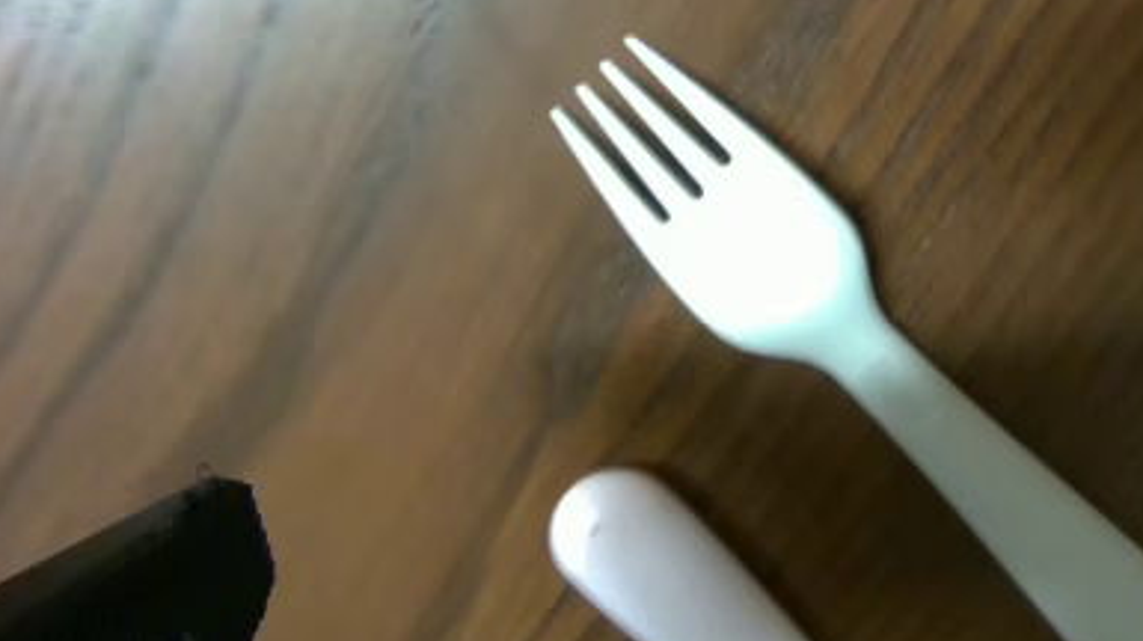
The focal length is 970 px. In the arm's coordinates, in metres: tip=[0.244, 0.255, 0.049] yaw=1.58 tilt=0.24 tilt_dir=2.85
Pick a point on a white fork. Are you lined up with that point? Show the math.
White fork: at (758, 253)
Going straight down, the gripper lands at: (669, 316)
Gap right in the picture ≈ 0.013 m
Gap up in the picture ≈ 0.013 m
Picture right, in the arm's axes = (cos(yaw), sin(yaw)) = (cos(1.58), sin(1.58)) = (-0.009, 1.000)
Picture up, in the arm's axes = (-sin(yaw), cos(yaw)) = (-1.000, -0.009)
Move = gap right × picture right + gap up × picture up = 0.013 × (-0.009, 1.000) + 0.013 × (-1.000, -0.009) = (-0.013, 0.013) m
Target = tip + move = (0.244, 0.255) + (-0.013, 0.013) = (0.231, 0.268) m
Length of the move = √((-0.013)² + 0.013²) = 0.018 m
Lined up (within 0.02 m)? 0.018 < 0.02, so yes
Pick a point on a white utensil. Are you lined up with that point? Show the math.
White utensil: at (645, 562)
Going straight down, the gripper lands at: (669, 316)
Gap right in the picture ≈ -0.004 m
Gap up in the picture ≈ -0.042 m
Picture right, in the arm's axes = (cos(yaw), sin(yaw)) = (cos(1.58), sin(1.58)) = (-0.009, 1.000)
Picture up, in the arm's axes = (-sin(yaw), cos(yaw)) = (-1.000, -0.009)
Move = gap right × picture right + gap up × picture up = -0.004 × (-0.009, 1.000) + (-0.042) × (-1.000, -0.009) = (0.042, -0.004) m
Target = tip + move = (0.244, 0.255) + (0.042, -0.004) = (0.286, 0.251) m
Length of the move = √(0.042² + (-0.004)²) = 0.042 m
Lined up (within 0.02 m)? 0.042 ≥ 0.02, so no
